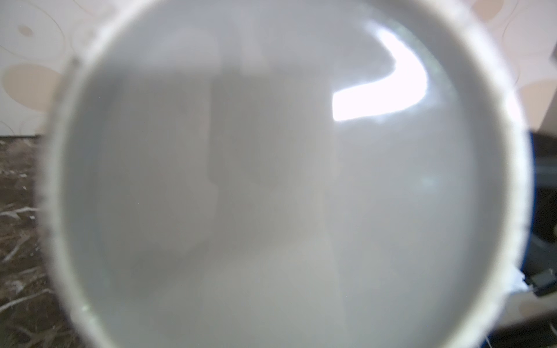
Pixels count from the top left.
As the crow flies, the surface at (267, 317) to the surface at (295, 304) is 15.6 cm.
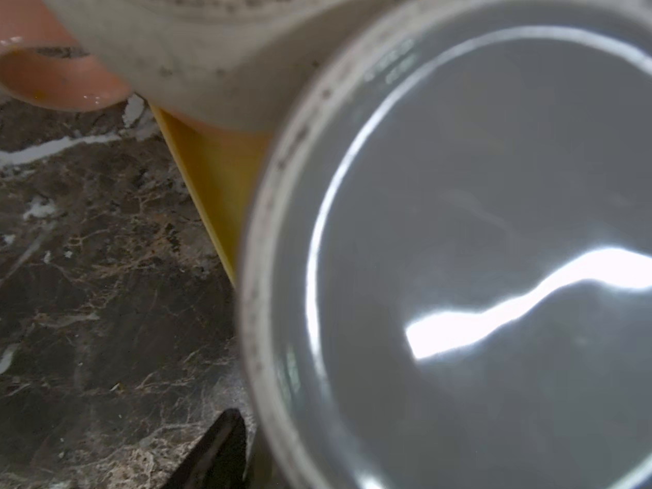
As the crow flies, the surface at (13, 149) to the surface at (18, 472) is 12.9 cm.
